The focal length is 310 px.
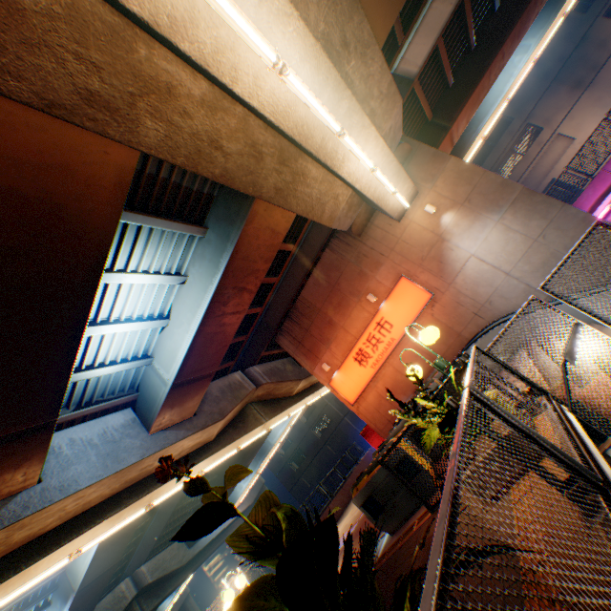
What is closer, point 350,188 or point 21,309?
point 21,309

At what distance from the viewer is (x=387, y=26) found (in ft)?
27.3

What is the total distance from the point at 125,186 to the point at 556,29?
27591mm

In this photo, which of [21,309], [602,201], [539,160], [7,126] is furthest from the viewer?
[539,160]

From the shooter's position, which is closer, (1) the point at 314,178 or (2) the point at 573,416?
(2) the point at 573,416

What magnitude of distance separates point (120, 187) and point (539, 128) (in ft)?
133

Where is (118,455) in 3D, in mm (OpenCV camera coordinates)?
(-6281, 5060, 10281)

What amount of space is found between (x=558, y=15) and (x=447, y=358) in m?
21.6

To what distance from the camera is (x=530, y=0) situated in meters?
14.1

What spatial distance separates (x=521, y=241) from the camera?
38.6 feet

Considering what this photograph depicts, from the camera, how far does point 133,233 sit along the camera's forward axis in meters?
8.16

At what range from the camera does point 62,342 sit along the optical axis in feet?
22.0

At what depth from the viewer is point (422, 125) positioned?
1661cm

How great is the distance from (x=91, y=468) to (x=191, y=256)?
7.34 meters

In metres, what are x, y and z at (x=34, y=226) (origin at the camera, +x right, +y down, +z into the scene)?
(-4.52, -1.31, 5.10)

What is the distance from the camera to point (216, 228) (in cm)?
933

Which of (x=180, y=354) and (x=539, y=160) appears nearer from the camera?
(x=180, y=354)

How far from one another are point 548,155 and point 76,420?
42.8 metres

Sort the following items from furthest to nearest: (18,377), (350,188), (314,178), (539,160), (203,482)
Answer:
(539,160), (350,188), (314,178), (18,377), (203,482)

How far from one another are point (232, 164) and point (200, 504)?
30.3m

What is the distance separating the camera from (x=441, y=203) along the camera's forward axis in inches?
516

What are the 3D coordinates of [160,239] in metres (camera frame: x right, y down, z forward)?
(-4.19, -1.92, 8.85)

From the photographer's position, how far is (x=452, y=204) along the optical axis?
12.9 metres
